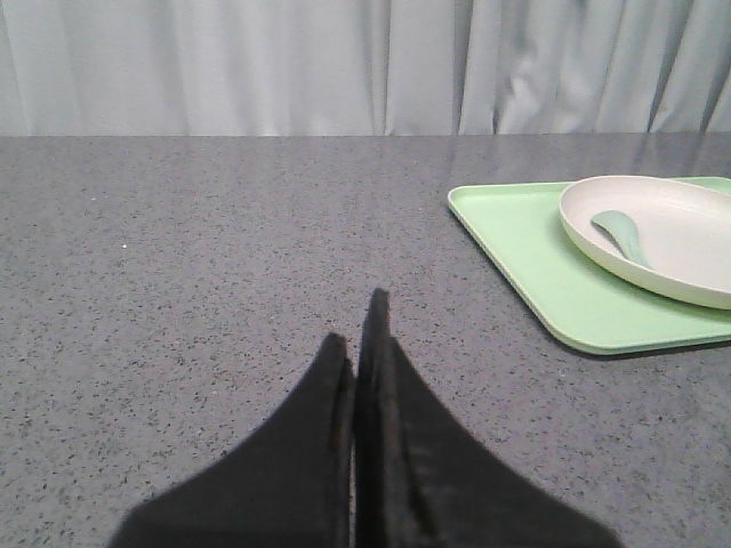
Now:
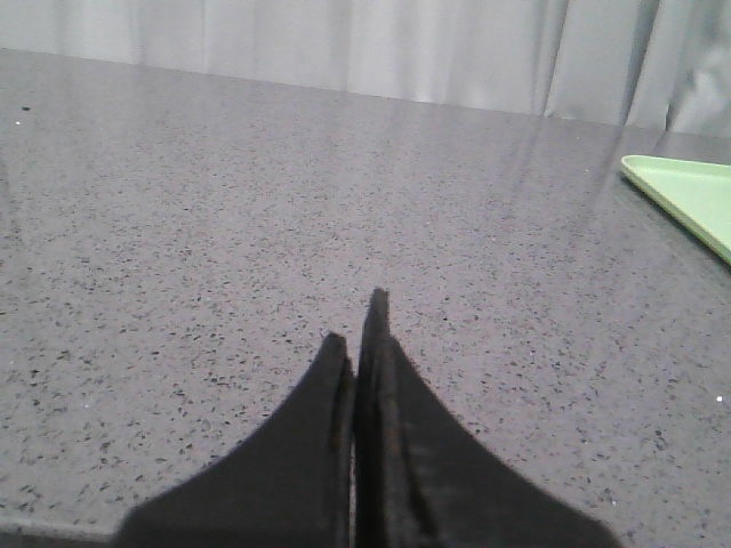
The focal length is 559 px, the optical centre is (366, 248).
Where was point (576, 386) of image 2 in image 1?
hidden
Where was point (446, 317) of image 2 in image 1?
hidden
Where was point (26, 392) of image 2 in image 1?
out of view
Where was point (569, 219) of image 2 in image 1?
[402, 280]
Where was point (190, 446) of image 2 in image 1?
out of view
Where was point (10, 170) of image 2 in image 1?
out of view
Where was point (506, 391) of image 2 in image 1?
hidden
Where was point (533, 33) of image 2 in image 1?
[362, 61]
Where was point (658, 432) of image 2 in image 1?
hidden
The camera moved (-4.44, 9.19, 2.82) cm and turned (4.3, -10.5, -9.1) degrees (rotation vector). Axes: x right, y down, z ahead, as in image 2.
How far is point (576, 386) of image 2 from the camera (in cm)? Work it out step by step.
In image 1: hidden, so can't triangulate
Depth ~ 24.0 cm
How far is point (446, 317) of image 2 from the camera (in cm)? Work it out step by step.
In image 1: hidden, so can't triangulate
Depth ~ 27.6 cm
